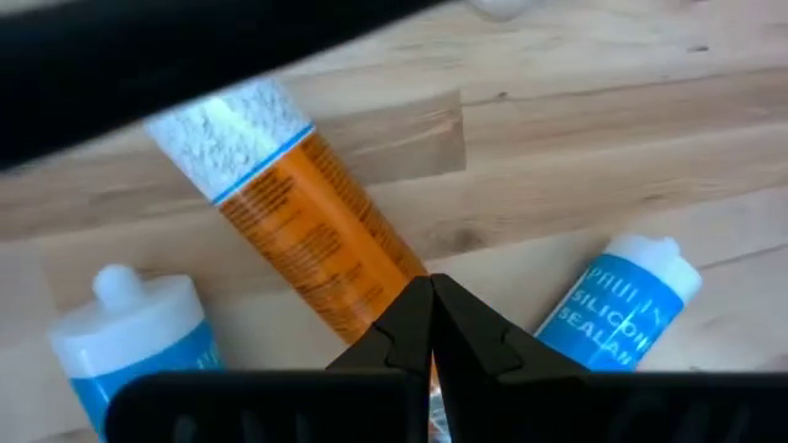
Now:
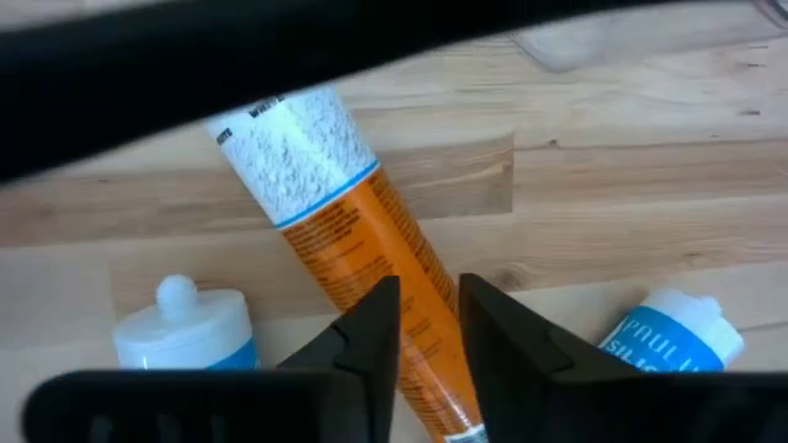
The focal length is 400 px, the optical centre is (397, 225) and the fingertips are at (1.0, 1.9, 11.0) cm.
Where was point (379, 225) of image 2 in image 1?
[317, 191]
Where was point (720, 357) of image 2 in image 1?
[680, 296]
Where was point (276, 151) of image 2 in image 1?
[195, 122]
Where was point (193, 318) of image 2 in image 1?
[137, 307]
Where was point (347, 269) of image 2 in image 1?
[290, 240]
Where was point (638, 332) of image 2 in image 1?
[601, 280]
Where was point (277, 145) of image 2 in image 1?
[196, 116]
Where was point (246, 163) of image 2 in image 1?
[167, 137]
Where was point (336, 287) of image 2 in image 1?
[282, 259]
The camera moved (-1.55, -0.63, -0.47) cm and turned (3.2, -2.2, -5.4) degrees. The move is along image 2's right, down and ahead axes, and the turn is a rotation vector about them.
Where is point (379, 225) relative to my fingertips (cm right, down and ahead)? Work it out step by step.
Match in image 1: (317, 191)
Lens distortion: small
Corrected for the turn = (317, 191) rotated by (-3.2, 2.2, 5.4) degrees = (336, 207)
Parallax in x = 336 − 379 = -43 px
Pixels from centre = 336 − 397 = -61 px
Depth = (focal length × move right − pixels from centre × move ahead) / parallax = (400 × (-1.55) − (-61) × (-0.47)) / (-43) = (-620 − 28.67) / (-43) = -648.67 / (-43) = 15.1 cm
Right of the camera = (x − centre x) × depth / focal length = (379 − 397) × 15.1 / 400 = -0.7 cm
Down from the camera = (y − centre y) × depth / focal length = (225 − 225) × 15.1 / 400 = 0.0 cm
Offset = (right, down, depth) − fingertips = (-0.7, 0.0, 15.1) − (1.0, 1.9, 11.0) = (-1.7, -1.9, 4.1) cm
Between the fingers? no
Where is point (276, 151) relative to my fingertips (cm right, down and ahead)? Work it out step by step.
Match in image 1: (195, 122)
Lens distortion: small
Corrected for the turn = (195, 122) rotated by (-3.2, 2.2, 5.4) degrees = (226, 130)
Parallax in x = 226 − 276 = -50 px
Pixels from centre = 226 − 397 = -171 px
Depth = (focal length × move right − pixels from centre × move ahead) / parallax = (400 × (-1.55) − (-171) × (-0.47)) / (-50) = (-620 − 80.37) / (-50) = -700.37 / (-50) = 14.0 cm
Right of the camera = (x − centre x) × depth / focal length = (276 − 397) × 14.0 / 400 = -4.2 cm
Down from the camera = (y − centre y) × depth / focal length = (151 − 225) × 14.0 / 400 = -2.6 cm
Offset = (right, down, depth) − fingertips = (-4.2, -2.6, 14.0) − (1.0, 1.9, 11.0) = (-5.2, -4.5, 3.0) cm
Between the fingers? no
